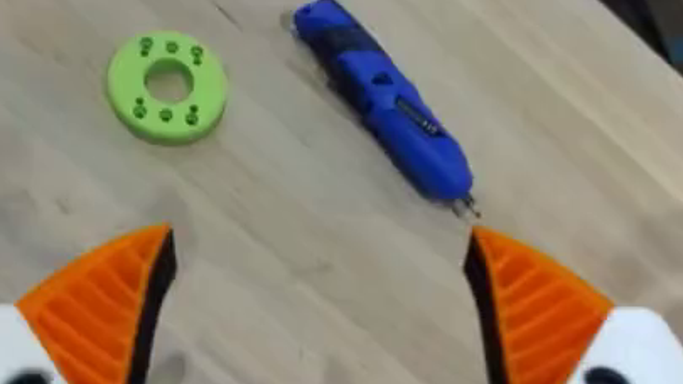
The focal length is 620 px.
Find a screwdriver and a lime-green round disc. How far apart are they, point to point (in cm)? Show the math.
Screwdriver: pixel (370, 81), depth ≈ 49.7 cm
Lime-green round disc: pixel (159, 53), depth ≈ 47.4 cm
Difference across the image ≈ 16.5 cm
Depth difference = 49.7 - 47.4 = 2.3 cm
Distance = √(difference across the image² + depth difference²) = √(16.5² + 2.3²) = 16.7 cm
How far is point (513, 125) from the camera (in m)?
0.575
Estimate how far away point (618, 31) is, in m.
0.644
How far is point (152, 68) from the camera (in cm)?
47.6
